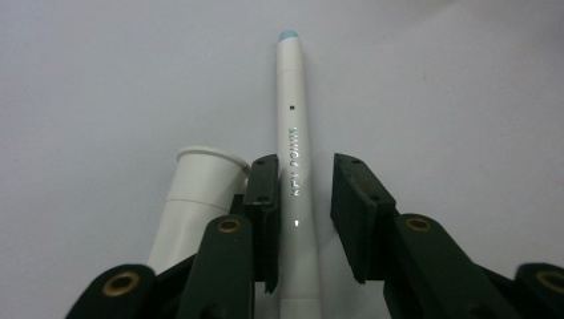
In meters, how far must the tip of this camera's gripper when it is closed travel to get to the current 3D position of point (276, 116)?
0.036

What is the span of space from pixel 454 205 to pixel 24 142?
0.186 m

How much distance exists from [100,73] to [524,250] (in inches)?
7.97

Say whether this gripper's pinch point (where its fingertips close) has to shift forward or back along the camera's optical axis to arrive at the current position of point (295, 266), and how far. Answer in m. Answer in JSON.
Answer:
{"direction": "back", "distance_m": 0.031}

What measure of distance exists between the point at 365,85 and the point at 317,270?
94 mm

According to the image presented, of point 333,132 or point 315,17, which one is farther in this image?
point 315,17

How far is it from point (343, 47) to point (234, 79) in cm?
6.1

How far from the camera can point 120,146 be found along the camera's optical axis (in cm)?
12.7

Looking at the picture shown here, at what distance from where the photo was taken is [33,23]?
6.59 inches

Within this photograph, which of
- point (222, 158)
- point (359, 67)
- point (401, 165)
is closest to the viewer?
point (222, 158)

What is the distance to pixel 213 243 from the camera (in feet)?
0.196

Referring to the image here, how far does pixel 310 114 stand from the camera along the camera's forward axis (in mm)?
134

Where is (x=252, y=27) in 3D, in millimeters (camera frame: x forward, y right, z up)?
(162, -17, 75)

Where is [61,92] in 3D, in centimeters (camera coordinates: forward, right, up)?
(14.3, -11.0, 3.4)

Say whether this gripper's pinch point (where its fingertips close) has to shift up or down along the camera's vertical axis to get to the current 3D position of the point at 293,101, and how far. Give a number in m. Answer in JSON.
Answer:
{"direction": "up", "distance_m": 0.030}

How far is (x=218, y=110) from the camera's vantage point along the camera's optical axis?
136 mm

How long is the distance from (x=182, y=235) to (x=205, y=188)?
0.053ft

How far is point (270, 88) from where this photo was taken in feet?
0.464

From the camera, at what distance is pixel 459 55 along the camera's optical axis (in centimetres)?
15.0

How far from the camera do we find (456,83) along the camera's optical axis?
14.1 centimetres

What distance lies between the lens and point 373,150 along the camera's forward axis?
124 mm

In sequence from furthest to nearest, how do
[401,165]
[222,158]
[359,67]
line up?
1. [359,67]
2. [401,165]
3. [222,158]

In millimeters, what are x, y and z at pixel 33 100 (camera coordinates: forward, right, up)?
(141, -122, 29)

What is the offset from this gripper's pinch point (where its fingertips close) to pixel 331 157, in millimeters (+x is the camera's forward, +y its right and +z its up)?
(9, 12, 8)

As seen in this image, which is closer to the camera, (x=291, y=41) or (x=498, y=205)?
(x=498, y=205)

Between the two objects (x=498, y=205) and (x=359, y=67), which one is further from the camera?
(x=359, y=67)
